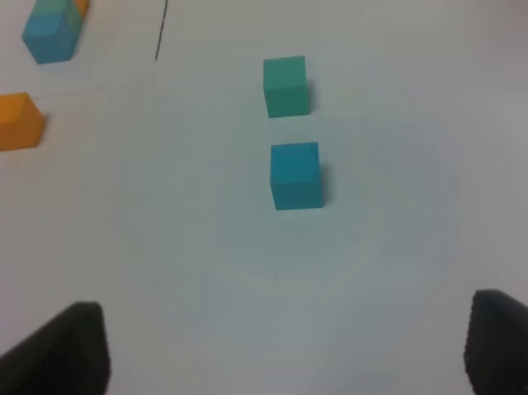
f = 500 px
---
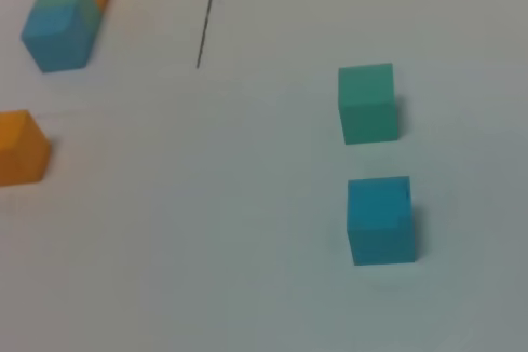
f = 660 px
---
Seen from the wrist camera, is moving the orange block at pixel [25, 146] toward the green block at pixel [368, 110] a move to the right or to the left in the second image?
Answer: Right
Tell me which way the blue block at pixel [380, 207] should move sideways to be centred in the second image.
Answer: Left
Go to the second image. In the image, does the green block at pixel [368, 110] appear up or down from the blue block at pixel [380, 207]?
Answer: Up
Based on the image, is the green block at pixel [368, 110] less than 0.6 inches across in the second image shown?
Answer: No
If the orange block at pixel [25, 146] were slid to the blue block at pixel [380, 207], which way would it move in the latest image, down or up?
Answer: Down
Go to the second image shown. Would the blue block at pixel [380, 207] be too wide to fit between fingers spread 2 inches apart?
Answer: No
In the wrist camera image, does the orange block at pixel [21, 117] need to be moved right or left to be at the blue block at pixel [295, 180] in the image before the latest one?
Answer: Right
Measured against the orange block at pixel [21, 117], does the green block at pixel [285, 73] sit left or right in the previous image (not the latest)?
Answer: Right
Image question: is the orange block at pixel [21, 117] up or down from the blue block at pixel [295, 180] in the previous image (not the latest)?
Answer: Up
